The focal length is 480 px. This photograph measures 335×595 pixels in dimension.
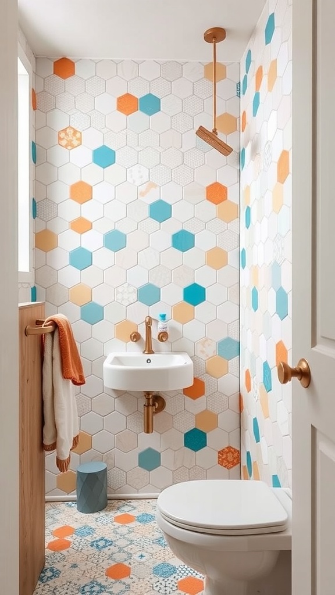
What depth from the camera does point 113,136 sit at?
2.71m

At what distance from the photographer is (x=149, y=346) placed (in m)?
2.69

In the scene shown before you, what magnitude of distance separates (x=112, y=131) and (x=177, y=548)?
2.13 meters

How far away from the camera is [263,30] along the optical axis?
219 cm

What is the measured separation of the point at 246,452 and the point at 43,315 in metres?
1.34

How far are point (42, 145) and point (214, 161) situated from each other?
975mm

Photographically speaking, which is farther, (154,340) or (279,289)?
(154,340)

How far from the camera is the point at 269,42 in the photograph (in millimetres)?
2096

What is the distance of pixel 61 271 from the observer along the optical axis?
271cm

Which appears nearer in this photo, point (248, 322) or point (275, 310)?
point (275, 310)

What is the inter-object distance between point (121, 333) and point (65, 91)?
140cm

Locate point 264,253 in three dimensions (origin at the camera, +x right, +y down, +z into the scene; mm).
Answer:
(444, -204, 2193)

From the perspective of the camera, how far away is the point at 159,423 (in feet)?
9.04

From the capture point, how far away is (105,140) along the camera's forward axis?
2715 millimetres

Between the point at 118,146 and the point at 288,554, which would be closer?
the point at 288,554

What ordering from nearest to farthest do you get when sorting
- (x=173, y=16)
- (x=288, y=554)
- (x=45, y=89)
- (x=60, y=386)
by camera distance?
(x=288, y=554)
(x=60, y=386)
(x=173, y=16)
(x=45, y=89)

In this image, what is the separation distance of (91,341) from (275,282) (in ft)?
3.89

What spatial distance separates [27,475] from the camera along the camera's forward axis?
169 cm

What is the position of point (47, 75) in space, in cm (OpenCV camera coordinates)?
(-67, -125, 269)

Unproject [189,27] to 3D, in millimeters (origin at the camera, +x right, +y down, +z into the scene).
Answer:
(108, -1340, 2369)

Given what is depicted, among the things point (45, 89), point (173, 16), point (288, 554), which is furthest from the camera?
point (45, 89)

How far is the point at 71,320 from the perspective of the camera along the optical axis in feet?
8.93

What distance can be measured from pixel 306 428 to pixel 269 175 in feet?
4.44
